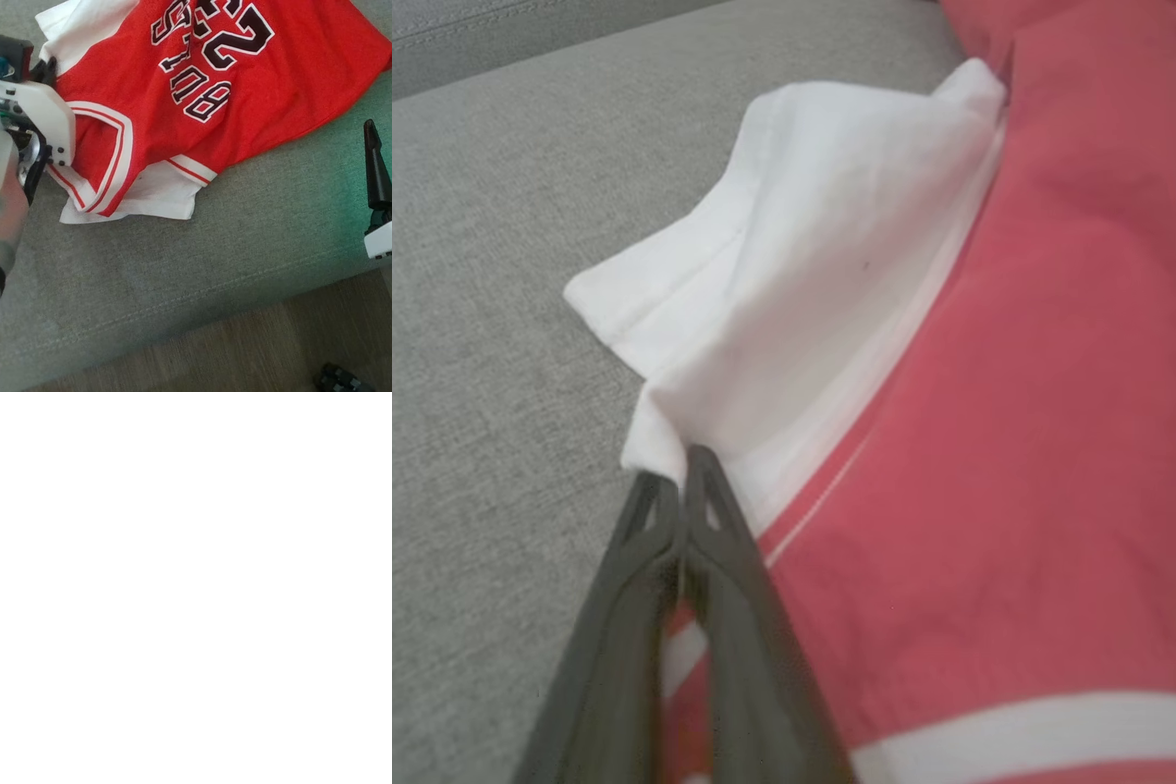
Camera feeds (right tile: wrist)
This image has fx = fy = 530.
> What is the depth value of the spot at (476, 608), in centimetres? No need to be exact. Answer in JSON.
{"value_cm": 8}
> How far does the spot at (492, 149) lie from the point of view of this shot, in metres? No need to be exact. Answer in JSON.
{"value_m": 0.15}
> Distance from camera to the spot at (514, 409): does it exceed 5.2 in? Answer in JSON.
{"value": false}
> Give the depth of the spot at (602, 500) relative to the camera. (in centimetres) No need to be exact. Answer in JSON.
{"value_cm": 9}
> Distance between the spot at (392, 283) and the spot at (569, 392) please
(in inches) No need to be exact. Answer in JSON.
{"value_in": 2}
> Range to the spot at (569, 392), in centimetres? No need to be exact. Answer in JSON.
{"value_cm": 11}
